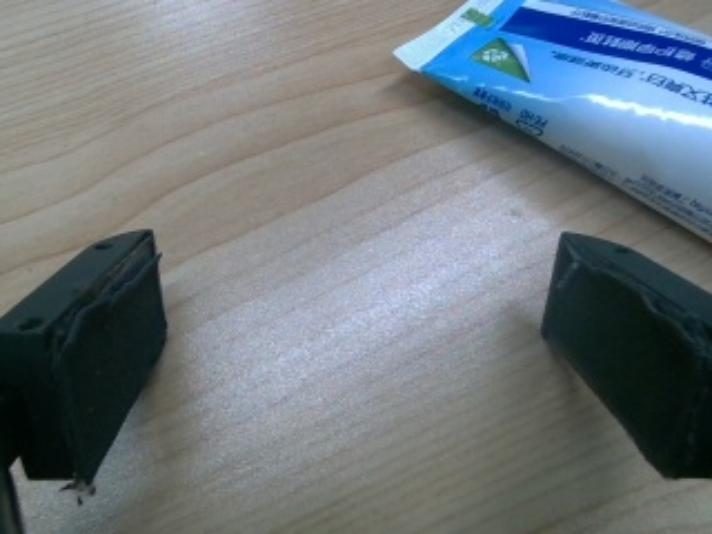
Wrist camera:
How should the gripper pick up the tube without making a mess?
Close gently across its narrow width and use only light force, so that the contents aren't squeezed out.
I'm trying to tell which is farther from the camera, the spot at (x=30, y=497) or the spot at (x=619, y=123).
spot at (x=619, y=123)
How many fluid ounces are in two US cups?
Two US cups hold 16 US fluid ounces.
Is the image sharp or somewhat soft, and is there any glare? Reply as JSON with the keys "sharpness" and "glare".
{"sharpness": "somewhat soft", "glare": true}
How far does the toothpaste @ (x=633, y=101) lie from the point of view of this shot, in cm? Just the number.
10.7
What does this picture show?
A blue and white tube with Chinese writing lies on a light wood-grain surface, with two black gripper fingers in the foreground.
